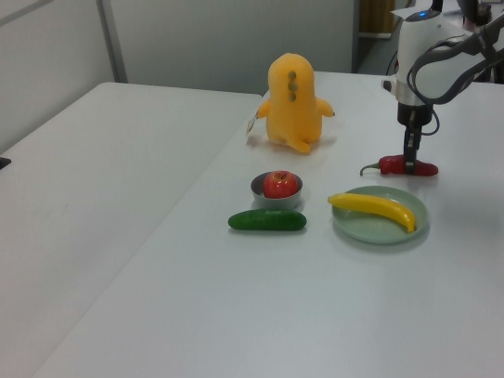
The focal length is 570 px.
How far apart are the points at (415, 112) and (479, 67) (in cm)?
23.2
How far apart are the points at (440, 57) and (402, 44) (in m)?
0.138
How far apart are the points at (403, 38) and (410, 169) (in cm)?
30.7
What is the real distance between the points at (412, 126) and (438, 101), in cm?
16.5
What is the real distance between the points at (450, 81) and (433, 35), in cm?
13.6
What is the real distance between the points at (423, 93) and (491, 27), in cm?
16.3
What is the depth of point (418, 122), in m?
1.226
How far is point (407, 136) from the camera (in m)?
1.249
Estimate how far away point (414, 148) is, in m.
1.234
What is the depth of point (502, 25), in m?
0.942
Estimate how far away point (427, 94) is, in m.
1.064
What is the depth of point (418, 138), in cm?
126.7
